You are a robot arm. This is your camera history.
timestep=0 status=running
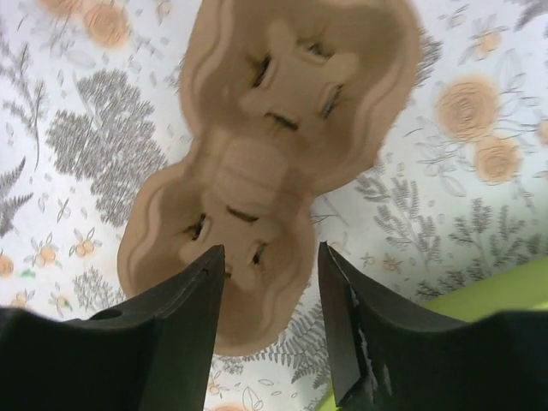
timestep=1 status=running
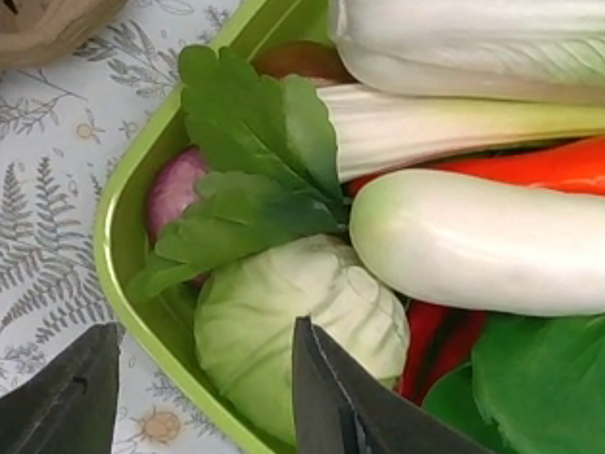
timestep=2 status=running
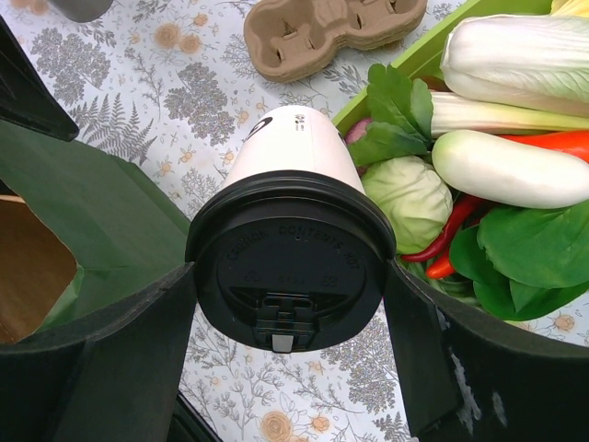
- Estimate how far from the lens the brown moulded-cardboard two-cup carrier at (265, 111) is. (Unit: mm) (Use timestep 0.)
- About 204 mm.
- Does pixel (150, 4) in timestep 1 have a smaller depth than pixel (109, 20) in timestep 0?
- No.
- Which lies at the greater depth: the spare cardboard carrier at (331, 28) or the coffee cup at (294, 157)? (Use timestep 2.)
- The spare cardboard carrier.
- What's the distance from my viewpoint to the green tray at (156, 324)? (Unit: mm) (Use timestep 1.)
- About 347 mm.
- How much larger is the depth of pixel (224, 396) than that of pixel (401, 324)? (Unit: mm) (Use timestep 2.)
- About 342 mm.
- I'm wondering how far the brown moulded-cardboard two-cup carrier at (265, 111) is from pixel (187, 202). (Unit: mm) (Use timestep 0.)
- About 73 mm.
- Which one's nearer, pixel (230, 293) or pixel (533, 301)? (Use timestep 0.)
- Pixel (533, 301).
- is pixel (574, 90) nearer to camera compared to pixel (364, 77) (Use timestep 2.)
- Yes.
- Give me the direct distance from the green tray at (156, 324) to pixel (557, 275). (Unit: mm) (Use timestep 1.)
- About 174 mm.
